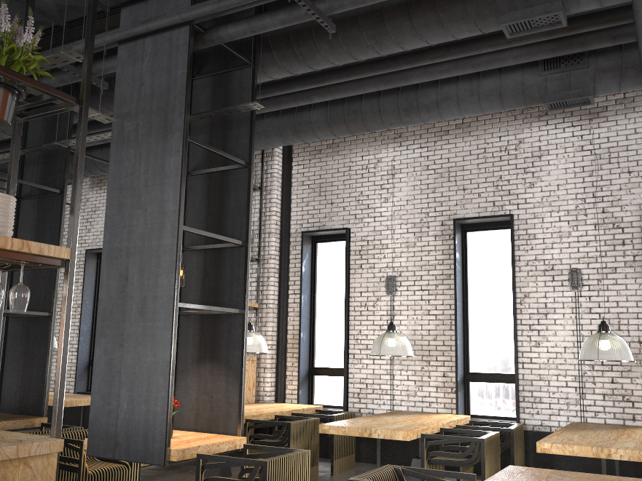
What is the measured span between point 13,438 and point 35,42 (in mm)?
2111

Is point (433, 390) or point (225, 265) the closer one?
point (225, 265)

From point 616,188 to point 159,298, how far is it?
579 centimetres

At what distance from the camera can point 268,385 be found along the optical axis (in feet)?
31.6

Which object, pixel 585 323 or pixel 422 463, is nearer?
pixel 422 463

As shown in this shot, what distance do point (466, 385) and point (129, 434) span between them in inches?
199

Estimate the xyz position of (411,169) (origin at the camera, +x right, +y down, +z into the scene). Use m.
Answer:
(1.31, -1.03, 9.36)

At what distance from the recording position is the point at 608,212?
7984mm

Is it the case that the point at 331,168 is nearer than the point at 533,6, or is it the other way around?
the point at 533,6

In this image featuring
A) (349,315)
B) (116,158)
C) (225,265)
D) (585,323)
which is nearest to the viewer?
(116,158)

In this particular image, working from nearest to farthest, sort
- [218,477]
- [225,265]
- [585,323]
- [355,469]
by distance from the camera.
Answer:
1. [218,477]
2. [225,265]
3. [585,323]
4. [355,469]

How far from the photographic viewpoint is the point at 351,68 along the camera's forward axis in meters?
7.16

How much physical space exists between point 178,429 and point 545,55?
16.9ft

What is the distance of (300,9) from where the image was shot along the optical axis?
17.2ft

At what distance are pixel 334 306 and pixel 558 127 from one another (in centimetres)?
411

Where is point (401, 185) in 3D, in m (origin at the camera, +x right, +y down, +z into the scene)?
(1.17, -0.79, 9.39)

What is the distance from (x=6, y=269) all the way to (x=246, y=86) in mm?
3288

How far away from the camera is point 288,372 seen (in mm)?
9814

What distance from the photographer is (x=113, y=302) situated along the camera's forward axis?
5373 mm

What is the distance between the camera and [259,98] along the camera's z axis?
784 cm

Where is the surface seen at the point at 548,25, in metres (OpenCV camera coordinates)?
(1.91, -1.81, 5.42)

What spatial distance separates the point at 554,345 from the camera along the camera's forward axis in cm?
803

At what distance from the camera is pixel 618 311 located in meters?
7.75
